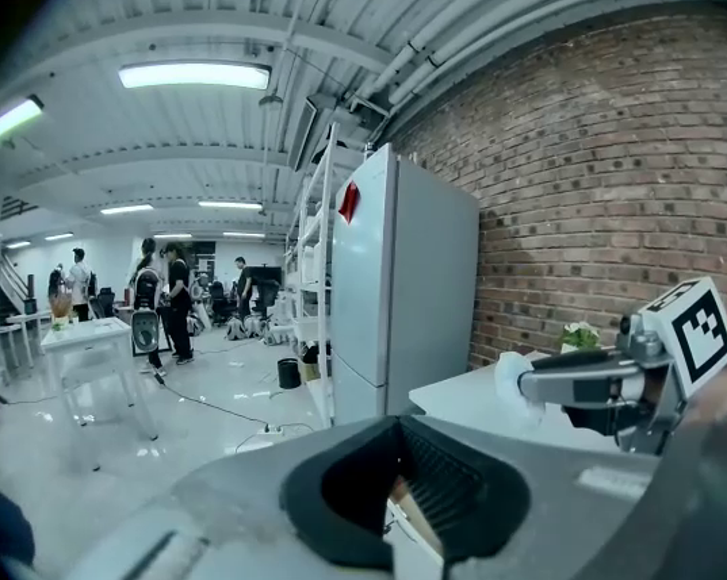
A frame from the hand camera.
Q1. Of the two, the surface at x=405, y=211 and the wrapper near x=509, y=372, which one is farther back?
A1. the surface at x=405, y=211

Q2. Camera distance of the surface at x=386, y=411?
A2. about 67.6 cm

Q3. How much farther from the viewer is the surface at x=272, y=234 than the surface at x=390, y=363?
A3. about 371.9 cm

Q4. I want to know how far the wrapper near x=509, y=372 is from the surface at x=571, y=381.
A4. about 5.8 cm

